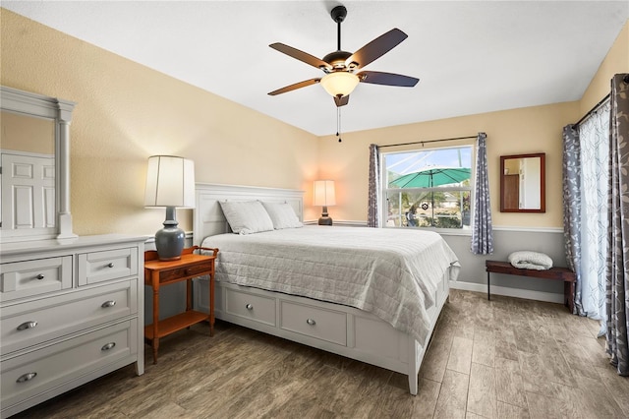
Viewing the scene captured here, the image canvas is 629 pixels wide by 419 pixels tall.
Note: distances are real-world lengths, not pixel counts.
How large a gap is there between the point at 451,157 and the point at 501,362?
300cm

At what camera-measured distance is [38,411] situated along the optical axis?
1.68 m

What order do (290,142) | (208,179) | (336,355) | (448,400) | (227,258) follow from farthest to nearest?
(290,142)
(208,179)
(227,258)
(336,355)
(448,400)

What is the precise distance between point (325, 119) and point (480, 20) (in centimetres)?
256

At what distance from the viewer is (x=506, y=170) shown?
3.89 m

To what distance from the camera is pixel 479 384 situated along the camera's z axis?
6.35 ft

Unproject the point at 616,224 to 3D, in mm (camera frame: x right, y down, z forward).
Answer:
(2177, 110, 2082)

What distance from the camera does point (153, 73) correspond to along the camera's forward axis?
279 cm

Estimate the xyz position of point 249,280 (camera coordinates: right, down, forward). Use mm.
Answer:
(-591, 645, 2615)

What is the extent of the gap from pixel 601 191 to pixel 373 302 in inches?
100.0

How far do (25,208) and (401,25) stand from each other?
114 inches

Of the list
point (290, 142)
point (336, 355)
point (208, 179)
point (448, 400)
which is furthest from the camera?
point (290, 142)

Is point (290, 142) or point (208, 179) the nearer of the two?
point (208, 179)

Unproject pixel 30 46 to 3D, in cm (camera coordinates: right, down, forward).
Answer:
(-201, -115, 205)

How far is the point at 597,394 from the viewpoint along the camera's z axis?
5.91ft

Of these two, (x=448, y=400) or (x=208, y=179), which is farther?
(x=208, y=179)

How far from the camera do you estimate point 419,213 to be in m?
4.64

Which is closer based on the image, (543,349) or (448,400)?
(448,400)

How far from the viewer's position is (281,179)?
177 inches

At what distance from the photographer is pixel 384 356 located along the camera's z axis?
1993mm

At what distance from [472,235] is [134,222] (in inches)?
162

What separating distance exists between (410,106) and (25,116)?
3.79 m

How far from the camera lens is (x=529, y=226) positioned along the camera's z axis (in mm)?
3793
